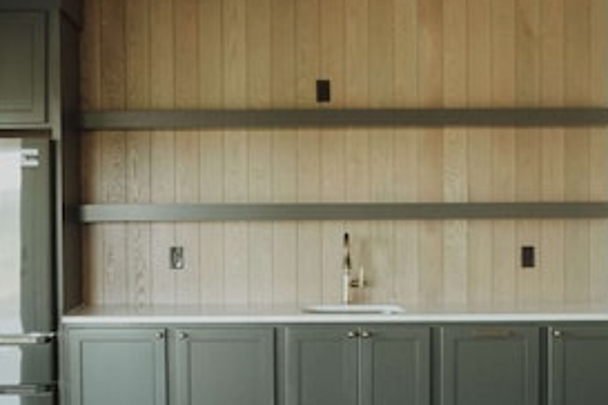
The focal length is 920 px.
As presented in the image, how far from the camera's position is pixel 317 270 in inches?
193

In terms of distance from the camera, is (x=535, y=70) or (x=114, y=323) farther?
(x=535, y=70)

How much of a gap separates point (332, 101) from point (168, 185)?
0.98 metres

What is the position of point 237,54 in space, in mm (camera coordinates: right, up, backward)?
(-361, 780, -4880)

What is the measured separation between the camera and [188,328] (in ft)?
14.0

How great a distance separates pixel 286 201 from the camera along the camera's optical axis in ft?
16.0

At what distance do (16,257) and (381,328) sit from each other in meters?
1.73

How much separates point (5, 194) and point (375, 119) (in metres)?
1.92

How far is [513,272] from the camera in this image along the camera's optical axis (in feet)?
16.4

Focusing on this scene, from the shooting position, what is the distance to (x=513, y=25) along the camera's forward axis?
5.04 meters

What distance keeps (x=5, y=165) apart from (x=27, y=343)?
83 centimetres

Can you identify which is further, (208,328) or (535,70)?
(535,70)

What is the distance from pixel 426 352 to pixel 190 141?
1.64 m

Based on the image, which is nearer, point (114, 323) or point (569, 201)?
point (114, 323)

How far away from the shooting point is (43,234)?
4.14m

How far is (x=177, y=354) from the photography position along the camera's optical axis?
4249 millimetres

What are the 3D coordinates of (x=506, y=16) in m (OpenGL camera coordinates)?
(1.05, 0.97, -5.03)

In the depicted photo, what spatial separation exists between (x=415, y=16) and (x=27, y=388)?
276 cm

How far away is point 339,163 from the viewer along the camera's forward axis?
4.93 metres

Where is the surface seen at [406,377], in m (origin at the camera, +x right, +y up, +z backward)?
(0.47, -0.83, -4.34)

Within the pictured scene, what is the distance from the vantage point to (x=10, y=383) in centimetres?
410
